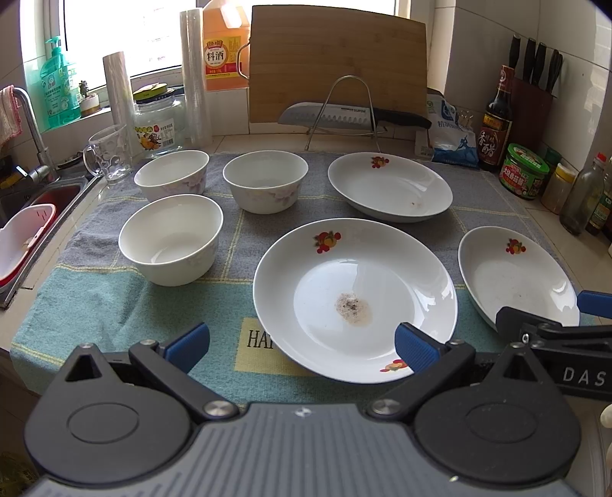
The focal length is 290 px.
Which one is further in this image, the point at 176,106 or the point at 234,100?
the point at 234,100

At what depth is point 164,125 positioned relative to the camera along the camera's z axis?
0.46 metres

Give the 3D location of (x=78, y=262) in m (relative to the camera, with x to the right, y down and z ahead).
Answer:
(-0.294, 0.007, 0.290)

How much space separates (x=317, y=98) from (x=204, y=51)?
0.880 ft

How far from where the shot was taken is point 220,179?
0.42 metres

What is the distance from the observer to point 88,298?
9.93 inches

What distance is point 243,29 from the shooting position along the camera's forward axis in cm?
43.3

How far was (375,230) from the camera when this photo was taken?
30.0 cm

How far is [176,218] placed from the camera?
0.30 meters

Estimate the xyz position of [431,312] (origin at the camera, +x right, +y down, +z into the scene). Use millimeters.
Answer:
(117, 51, 237)

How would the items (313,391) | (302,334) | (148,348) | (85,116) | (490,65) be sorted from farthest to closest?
(85,116) > (490,65) > (302,334) > (313,391) > (148,348)

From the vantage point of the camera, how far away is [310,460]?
4.1 cm

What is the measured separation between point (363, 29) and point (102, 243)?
0.58 meters

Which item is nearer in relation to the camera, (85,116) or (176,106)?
(176,106)

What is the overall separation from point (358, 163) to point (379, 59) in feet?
0.79

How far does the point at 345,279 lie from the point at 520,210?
1.280 feet

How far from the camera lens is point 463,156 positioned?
48.6 centimetres

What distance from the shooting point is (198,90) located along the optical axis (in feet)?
1.51

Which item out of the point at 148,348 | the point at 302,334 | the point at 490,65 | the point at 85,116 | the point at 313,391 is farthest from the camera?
the point at 85,116

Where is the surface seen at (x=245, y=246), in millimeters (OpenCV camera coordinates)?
(-63, -11, 316)

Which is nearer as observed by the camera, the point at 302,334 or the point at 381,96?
the point at 302,334

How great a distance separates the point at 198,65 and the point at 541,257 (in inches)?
25.40

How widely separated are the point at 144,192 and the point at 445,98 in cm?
63.0
